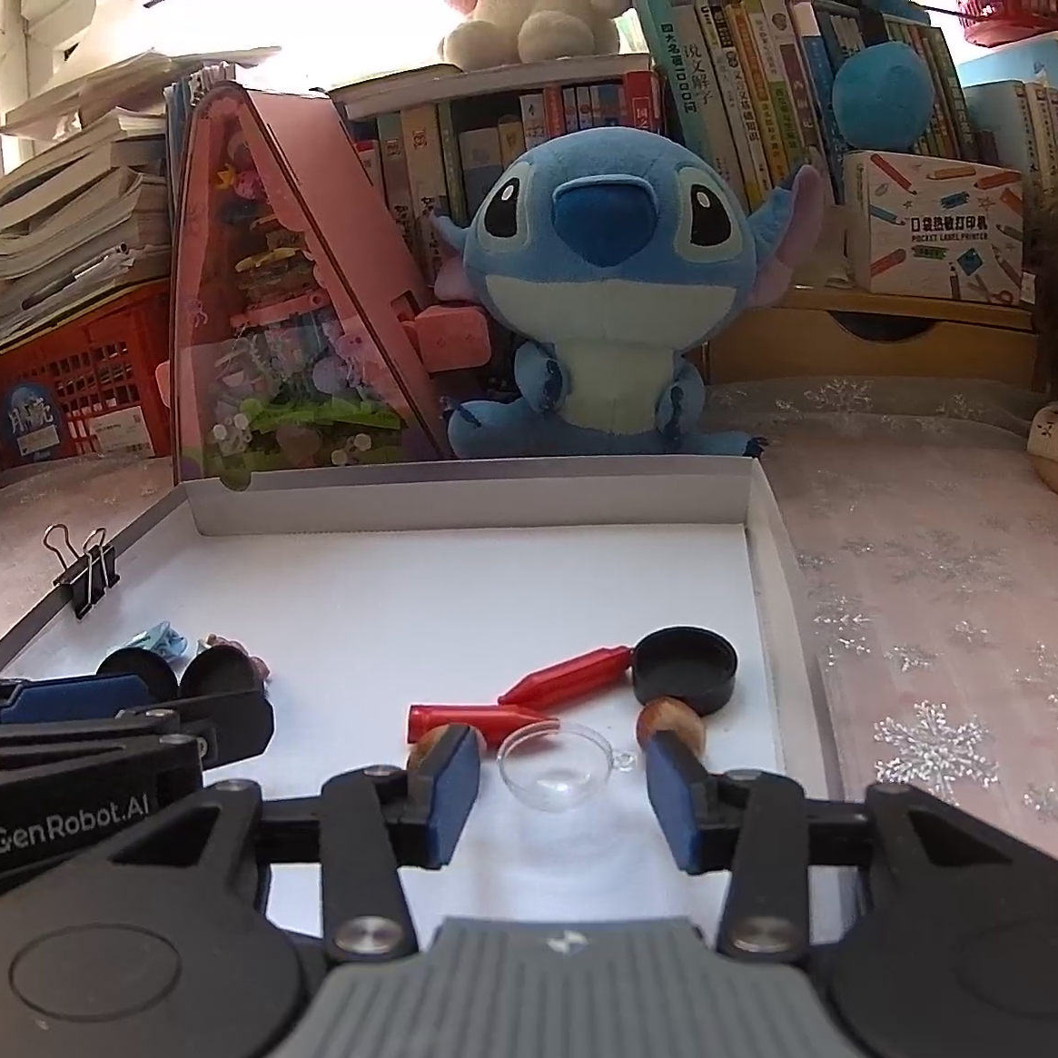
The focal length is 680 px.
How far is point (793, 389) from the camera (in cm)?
39.2
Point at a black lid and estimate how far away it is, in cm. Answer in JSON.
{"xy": [683, 667], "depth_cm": 21.0}
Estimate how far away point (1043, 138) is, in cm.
29.7
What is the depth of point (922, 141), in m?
0.338
